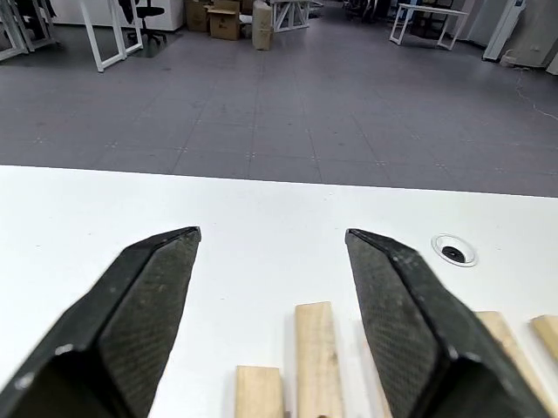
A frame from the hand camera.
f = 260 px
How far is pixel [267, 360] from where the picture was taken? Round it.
24cm.
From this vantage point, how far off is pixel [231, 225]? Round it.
36cm.
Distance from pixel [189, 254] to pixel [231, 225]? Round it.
27cm.
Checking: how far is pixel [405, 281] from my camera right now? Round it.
6cm.
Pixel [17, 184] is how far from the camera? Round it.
38cm.
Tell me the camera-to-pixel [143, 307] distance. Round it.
6cm.
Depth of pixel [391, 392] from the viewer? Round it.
7cm.
